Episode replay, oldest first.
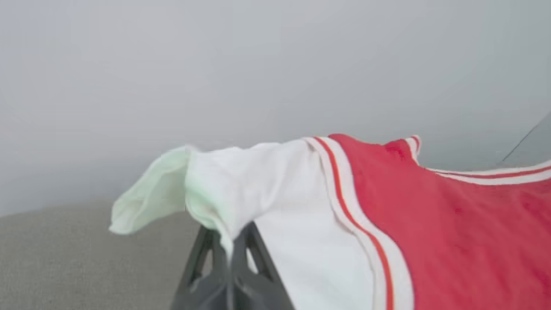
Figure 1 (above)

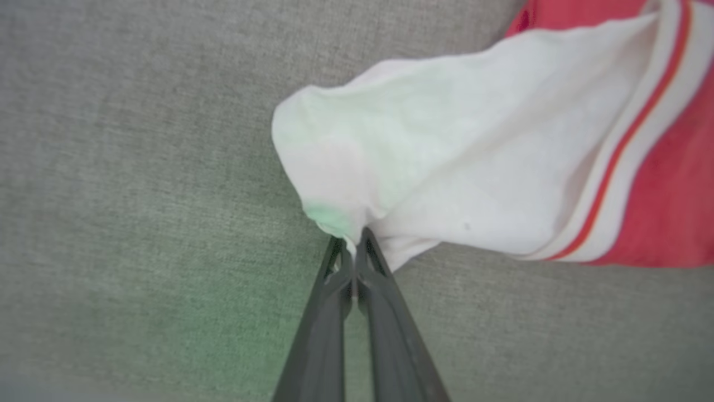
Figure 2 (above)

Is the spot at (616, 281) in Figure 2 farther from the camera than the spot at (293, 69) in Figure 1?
no
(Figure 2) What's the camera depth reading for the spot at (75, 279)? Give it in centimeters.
about 10.0 cm
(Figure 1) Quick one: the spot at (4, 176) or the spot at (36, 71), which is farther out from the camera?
the spot at (4, 176)
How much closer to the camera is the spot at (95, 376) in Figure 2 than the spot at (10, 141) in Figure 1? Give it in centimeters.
41.3 cm
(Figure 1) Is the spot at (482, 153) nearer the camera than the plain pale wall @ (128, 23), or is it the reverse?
the plain pale wall @ (128, 23)
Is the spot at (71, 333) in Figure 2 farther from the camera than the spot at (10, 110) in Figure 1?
no
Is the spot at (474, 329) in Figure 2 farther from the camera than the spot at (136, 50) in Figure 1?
no
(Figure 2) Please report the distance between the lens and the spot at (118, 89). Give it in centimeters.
about 9.7 cm
